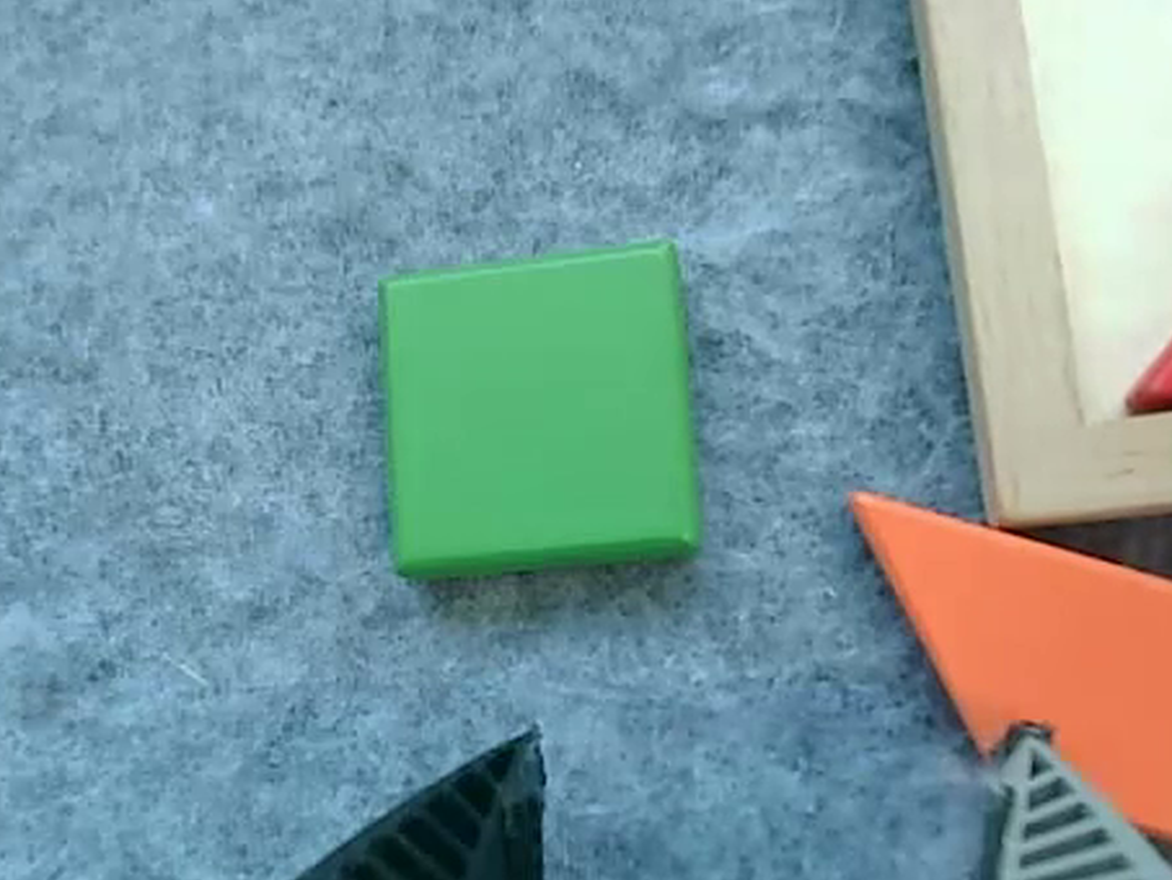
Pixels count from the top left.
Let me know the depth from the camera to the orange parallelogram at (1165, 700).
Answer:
The depth is 11.7 cm.
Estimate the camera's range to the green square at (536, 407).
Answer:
That's 12.9 cm.
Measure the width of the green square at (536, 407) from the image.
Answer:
Around 3.4 cm across.
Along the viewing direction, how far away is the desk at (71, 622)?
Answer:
About 14.4 cm from the camera.
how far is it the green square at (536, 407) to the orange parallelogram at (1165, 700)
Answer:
The distance is about 7.1 cm.
